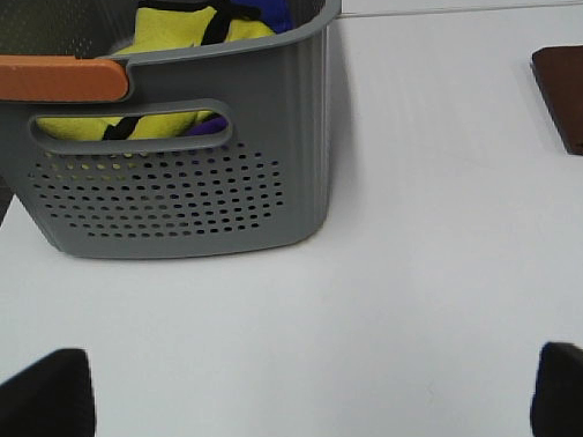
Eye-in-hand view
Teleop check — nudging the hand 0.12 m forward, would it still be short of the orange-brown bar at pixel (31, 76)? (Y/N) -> Y.
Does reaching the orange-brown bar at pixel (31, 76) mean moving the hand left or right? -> Left.
